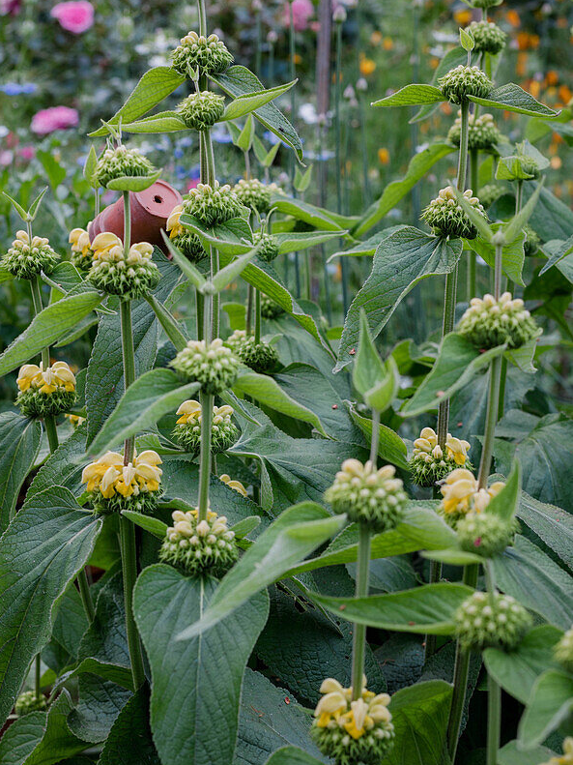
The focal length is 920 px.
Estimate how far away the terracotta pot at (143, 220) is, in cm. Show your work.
Opposite edges: (90, 240), (180, 194)
Real span ~ 9.9 cm
Apparent span = sqrt((180 - 90)**2 + (240 - 194)**2) = 101 px
Depth = focal length * real span / apparent span = 920 * 9.9 / 101 = 90.2 cm
